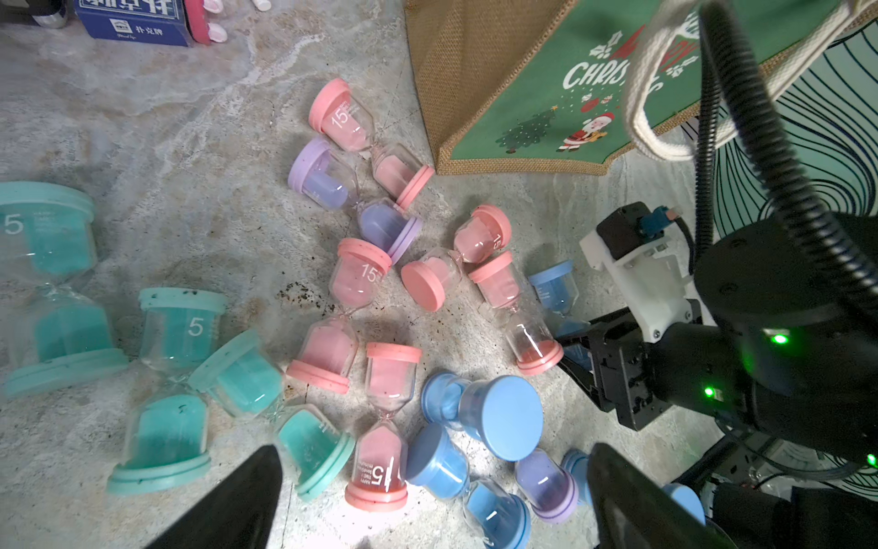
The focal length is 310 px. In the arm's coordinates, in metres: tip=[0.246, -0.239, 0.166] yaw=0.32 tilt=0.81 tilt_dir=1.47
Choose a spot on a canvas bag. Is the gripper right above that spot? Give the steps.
Canvas bag: pixel (519, 65)
Going straight down, the gripper lands at: (350, 400)
Offset right in the image ≈ 0.070 m
Offset up in the image ≈ 0.194 m
Image right, in the arm's axes = (cos(yaw), sin(yaw)) = (cos(0.32), sin(0.32)) = (0.949, 0.315)
Image up, in the arm's axes = (-sin(yaw), cos(yaw)) = (-0.315, 0.949)
Move = offset right × image right + offset up × image up = 0.070 × (0.949, 0.315) + 0.194 × (-0.315, 0.949) = (0.005, 0.206) m
New position = tip + move = (0.246, -0.239) + (0.005, 0.206) = (0.251, -0.033) m
Distance to move = √(0.005² + 0.206²) = 0.206 m
Lined up (within 0.02 m)? 0.206 ≥ 0.02, so no
